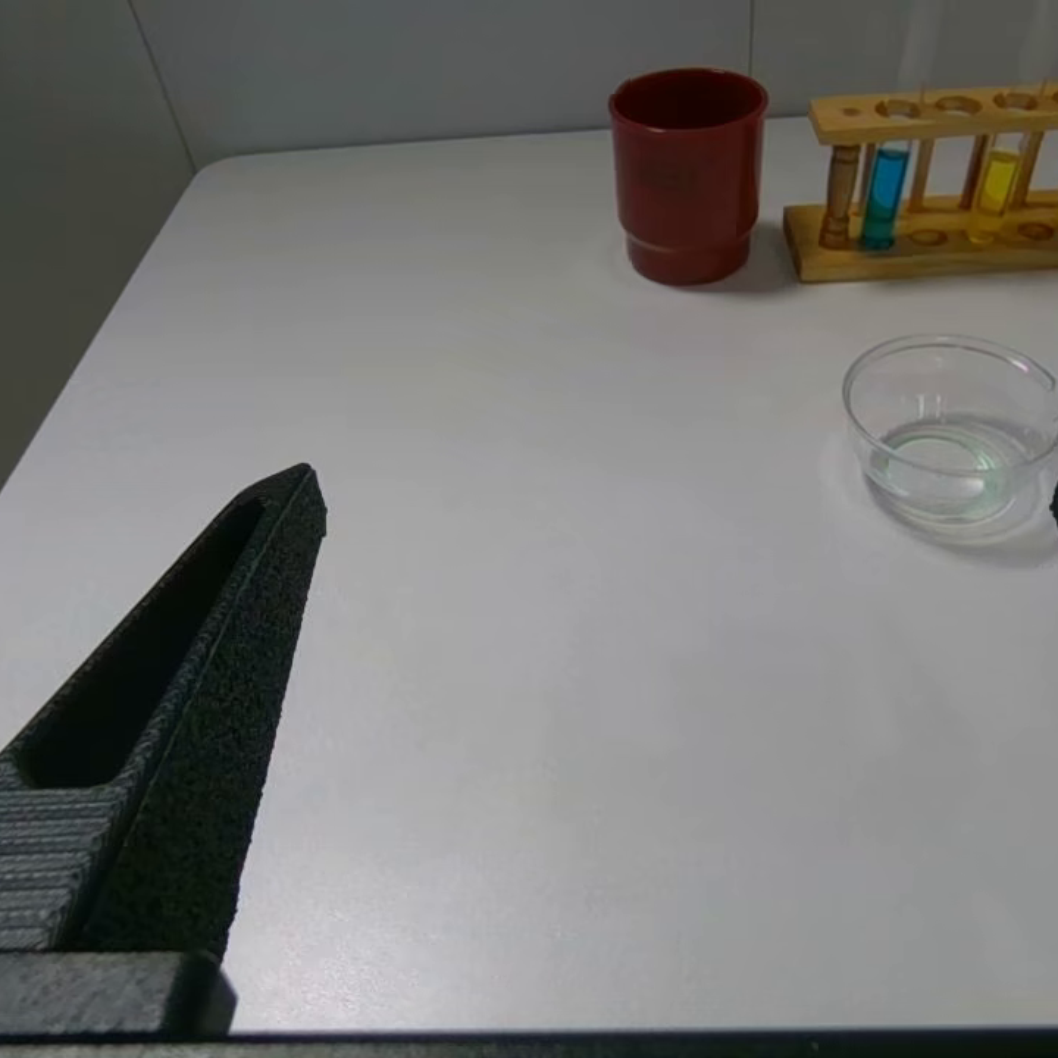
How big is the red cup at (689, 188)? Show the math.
True size ≈ 11.4 cm
Edges: (689, 69), (689, 284)
Apparent size = 284 − 69 = 215 px
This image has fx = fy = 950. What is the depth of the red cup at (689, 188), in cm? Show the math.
Depth = focal length × true size / apparent size = 950 × 11.4 / 215 = 50.4 cm
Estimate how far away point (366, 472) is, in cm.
42.8
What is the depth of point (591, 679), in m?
0.340
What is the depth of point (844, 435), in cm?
42.7
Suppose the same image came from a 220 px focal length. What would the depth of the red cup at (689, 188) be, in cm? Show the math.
Depth = focal length × true size / apparent size = 220 × 11.4 / 215 = 11.7 cm
